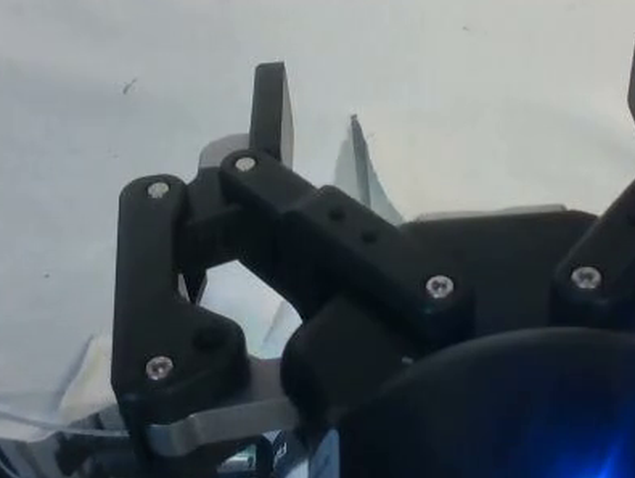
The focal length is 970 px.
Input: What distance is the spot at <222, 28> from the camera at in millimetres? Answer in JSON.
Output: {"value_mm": 619}
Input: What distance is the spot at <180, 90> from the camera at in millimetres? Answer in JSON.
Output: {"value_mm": 655}
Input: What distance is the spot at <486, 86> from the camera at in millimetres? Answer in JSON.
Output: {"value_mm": 679}
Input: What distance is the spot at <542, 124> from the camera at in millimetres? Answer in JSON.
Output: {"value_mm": 713}
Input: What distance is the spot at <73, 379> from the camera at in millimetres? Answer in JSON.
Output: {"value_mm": 886}
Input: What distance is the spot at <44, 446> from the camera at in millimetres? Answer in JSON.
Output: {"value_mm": 988}
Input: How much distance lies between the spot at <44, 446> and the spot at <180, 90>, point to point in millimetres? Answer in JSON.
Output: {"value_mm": 484}
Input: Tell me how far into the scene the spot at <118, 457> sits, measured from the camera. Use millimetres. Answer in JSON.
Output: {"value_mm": 987}
